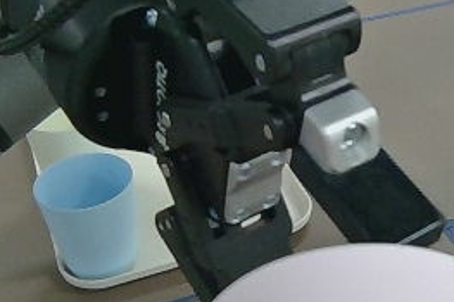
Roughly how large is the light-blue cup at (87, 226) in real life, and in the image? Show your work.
Physical size ~ 10.2 cm
Edge pixels: (80, 154), (93, 278)
Size in pixels = sqrt((93 - 80)**2 + (278 - 154)**2) = 125 px
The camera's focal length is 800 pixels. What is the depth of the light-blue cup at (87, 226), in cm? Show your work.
Depth = focal length * physical size / size in pixels = 800 * 10.2 / 125 = 65.3 cm
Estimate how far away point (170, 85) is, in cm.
29.8
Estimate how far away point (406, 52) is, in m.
0.955
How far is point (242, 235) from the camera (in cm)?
33.1
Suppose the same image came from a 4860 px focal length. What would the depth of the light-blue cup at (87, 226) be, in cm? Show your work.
Depth = focal length * physical size / size in pixels = 4860 * 10.2 / 125 = 396.6 cm
